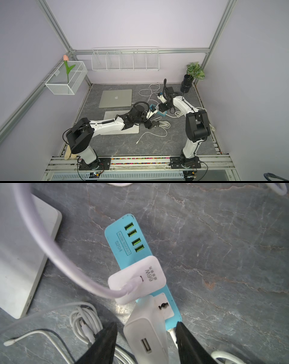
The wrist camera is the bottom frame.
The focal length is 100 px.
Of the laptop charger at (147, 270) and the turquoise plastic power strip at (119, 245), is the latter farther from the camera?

yes

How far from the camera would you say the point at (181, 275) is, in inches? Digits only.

6.4

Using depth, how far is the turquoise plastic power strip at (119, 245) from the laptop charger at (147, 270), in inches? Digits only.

2.4

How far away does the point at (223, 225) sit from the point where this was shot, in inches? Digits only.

5.9

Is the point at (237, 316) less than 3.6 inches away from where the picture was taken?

no

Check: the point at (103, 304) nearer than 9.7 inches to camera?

yes

